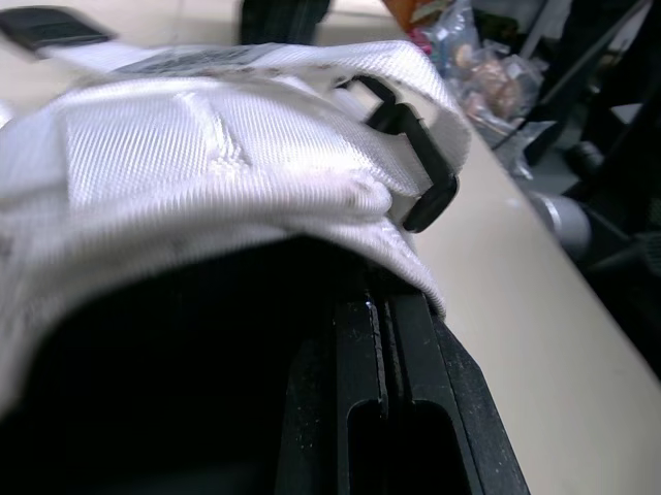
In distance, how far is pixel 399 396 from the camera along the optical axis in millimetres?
60

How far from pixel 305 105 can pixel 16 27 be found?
0.21 m

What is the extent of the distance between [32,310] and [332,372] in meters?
0.05

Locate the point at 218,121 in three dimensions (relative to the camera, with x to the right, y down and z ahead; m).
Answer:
(-0.020, -0.022, 0.069)

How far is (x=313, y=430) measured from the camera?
5.5 centimetres

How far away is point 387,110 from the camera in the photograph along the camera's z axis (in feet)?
0.34

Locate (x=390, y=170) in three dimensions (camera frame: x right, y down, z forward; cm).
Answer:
(1.2, -1.6, 8.0)

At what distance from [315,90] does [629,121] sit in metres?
0.55

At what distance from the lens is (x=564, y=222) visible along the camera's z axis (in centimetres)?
34.7

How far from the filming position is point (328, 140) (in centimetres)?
7.4

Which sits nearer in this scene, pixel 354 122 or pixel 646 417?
pixel 354 122

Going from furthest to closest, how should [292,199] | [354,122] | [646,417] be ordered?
[646,417], [354,122], [292,199]

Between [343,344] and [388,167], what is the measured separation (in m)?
0.04

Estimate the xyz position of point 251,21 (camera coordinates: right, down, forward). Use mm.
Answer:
(-32, -89, 155)

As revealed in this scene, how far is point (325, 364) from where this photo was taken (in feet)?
0.21

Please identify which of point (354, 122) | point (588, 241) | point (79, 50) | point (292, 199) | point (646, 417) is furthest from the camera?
point (588, 241)

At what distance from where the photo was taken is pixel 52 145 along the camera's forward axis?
66 millimetres

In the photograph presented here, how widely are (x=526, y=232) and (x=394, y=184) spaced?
5.30 inches

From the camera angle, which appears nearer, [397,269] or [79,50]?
[397,269]

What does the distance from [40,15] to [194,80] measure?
20.1 cm

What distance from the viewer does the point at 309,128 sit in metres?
0.07

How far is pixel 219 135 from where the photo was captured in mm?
66

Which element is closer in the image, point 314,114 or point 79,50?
point 314,114
